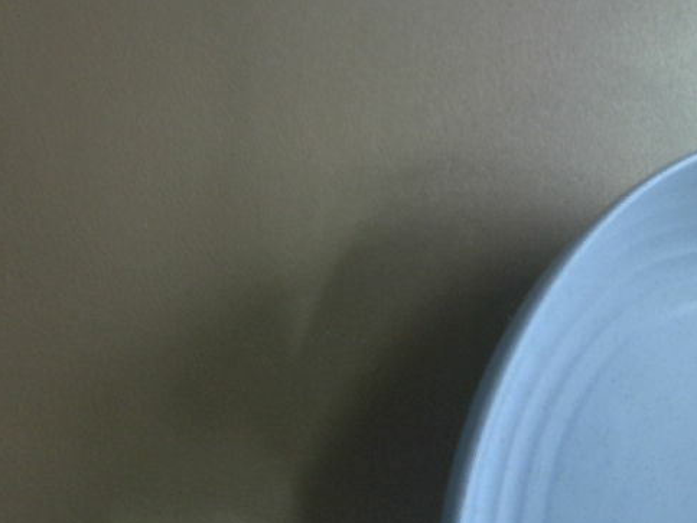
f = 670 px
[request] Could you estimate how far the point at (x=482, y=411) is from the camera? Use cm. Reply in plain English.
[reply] Measured from the camera, the point at (x=482, y=411) is 14.6 cm away.
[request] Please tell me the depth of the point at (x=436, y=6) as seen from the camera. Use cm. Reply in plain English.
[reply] From the lens, the point at (x=436, y=6) is about 18.1 cm away.
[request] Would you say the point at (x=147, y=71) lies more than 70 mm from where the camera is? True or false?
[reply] true
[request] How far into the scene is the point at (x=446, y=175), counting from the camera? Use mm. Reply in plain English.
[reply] In this image, the depth of the point at (x=446, y=175) is roughly 186 mm.
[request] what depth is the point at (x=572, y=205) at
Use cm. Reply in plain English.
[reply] The camera is separated from the point at (x=572, y=205) by 20.3 cm.
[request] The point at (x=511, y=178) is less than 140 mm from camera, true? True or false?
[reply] false
